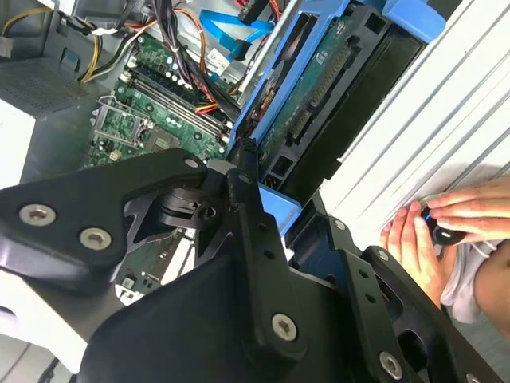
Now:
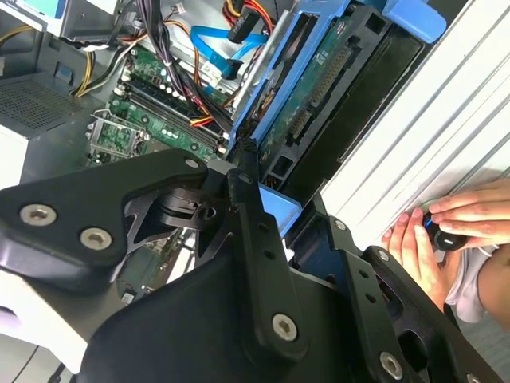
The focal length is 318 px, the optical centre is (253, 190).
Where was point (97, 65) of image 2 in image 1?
[104, 52]
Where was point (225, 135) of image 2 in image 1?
[228, 124]
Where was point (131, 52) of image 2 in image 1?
[138, 39]
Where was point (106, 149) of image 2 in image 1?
[110, 136]
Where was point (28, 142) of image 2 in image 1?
[35, 121]
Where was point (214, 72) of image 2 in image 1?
[220, 60]
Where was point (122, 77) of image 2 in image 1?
[128, 64]
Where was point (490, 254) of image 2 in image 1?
[488, 255]
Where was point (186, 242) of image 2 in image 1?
[187, 233]
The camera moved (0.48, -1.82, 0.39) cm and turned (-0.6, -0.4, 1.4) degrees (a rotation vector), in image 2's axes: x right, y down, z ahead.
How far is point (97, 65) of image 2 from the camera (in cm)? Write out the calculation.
In image 1: (104, 52)
Lens distortion: small
Without the rotation = (104, 52) rotated by (0.6, 0.4, -1.4) degrees = (103, 52)
Parallax in y = 52 - 65 = -13 px
Pixels from centre = 52 - 190 = -138 px
Depth = (focal length * move down - pixels from centre * move ahead) / parallax = (318 * (-1.82) - (-138) * 0.39) / (-13) = (-578.76 - (-53.82)) / (-13) = -524.94 / (-13) = 40.4 cm
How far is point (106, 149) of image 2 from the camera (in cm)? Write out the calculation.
In image 1: (110, 136)
Lens distortion: small
Without the rotation = (110, 136) rotated by (0.6, 0.4, -1.4) degrees = (111, 136)
Parallax in y = 136 - 149 = -13 px
Pixels from centre = 136 - 190 = -54 px
Depth = (focal length * move down - pixels from centre * move ahead) / parallax = (318 * (-1.82) - (-54) * 0.39) / (-13) = (-578.76 - (-21.06)) / (-13) = -557.7 / (-13) = 42.9 cm
